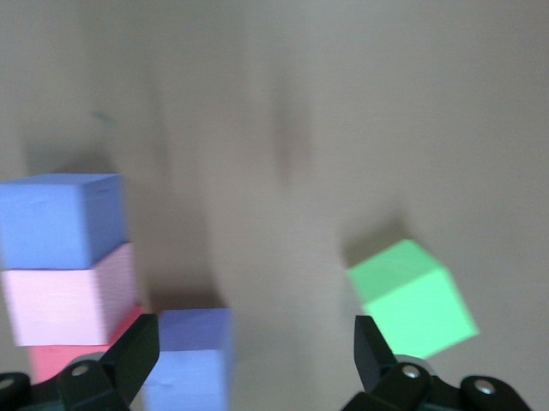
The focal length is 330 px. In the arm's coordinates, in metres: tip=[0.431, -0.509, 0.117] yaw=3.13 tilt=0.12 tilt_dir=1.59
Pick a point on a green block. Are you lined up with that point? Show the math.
Green block: at (407, 290)
Going straight down, the gripper lands at: (264, 252)
Offset right in the picture: about 0.099 m
Offset up in the picture: about -0.007 m
Picture right, in the arm's axes = (cos(yaw), sin(yaw)) = (cos(3.13), sin(3.13)) = (-1.000, 0.012)
Picture up, in the arm's axes = (-sin(yaw), cos(yaw)) = (-0.012, -1.000)
Move = offset right * picture right + offset up * picture up = 0.099 * (-1.000, 0.012) + (-0.007) * (-0.012, -1.000) = (-0.099, 0.008) m
Goal = tip + move = (0.431, -0.509) + (-0.099, 0.008) = (0.332, -0.501) m
Length of the move = sqrt((-0.099)^2 + 0.008^2) = 0.099 m
Lined up (within 0.02 m)? 0.099 >= 0.02, so no
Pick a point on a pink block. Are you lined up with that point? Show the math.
Pink block: at (57, 307)
Going straight down, the gripper lands at: (264, 252)
Offset right in the picture: about -0.146 m
Offset up in the picture: about -0.020 m
Picture right, in the arm's axes = (cos(yaw), sin(yaw)) = (cos(3.13), sin(3.13)) = (-1.000, 0.012)
Picture up, in the arm's axes = (-sin(yaw), cos(yaw)) = (-0.012, -1.000)
Move = offset right * picture right + offset up * picture up = -0.146 * (-1.000, 0.012) + (-0.020) * (-0.012, -1.000) = (0.146, 0.018) m
Goal = tip + move = (0.431, -0.509) + (0.146, 0.018) = (0.577, -0.491) m
Length of the move = sqrt(0.146^2 + 0.018^2) = 0.147 m
Lined up (within 0.02 m)? 0.147 >= 0.02, so no
